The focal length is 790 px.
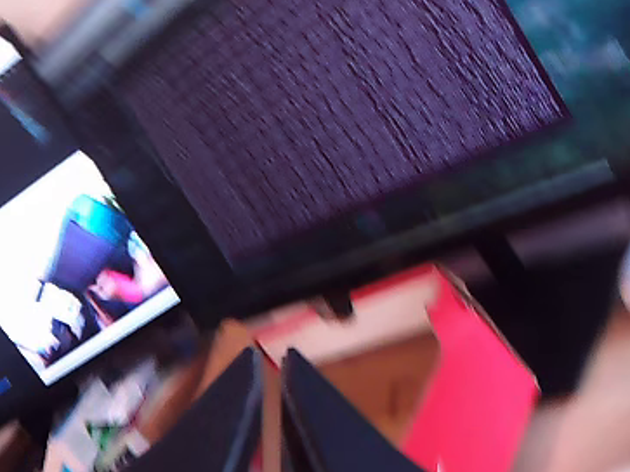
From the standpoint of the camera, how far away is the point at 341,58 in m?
0.54

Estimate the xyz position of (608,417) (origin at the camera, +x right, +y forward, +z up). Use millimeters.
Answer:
(180, 510, -111)

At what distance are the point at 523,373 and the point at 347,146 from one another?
19.5cm

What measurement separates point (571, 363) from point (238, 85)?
313 mm

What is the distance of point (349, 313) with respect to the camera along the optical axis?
587 mm

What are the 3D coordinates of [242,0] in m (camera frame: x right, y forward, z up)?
(-0.052, 0.560, 0.170)

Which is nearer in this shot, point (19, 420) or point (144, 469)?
point (144, 469)

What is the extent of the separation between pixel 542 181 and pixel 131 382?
1.905 feet

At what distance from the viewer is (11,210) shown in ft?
2.78

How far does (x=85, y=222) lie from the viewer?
0.84 meters

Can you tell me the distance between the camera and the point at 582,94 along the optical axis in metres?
0.46

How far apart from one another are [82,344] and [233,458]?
33.07 inches

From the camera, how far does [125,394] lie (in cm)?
89.3

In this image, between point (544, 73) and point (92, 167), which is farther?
point (92, 167)

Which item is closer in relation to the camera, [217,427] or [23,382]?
[217,427]

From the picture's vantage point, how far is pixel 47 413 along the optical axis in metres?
0.96

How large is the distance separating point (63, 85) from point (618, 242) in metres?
0.51

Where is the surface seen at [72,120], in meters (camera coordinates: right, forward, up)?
(-0.234, 0.744, 0.112)

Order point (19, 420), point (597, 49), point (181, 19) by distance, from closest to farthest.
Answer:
point (597, 49), point (181, 19), point (19, 420)

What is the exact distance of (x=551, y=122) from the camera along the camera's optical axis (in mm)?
476

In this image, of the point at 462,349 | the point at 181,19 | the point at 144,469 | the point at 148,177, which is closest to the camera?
the point at 144,469

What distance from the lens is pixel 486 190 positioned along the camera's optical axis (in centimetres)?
52.3

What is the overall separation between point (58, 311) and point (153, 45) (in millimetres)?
380
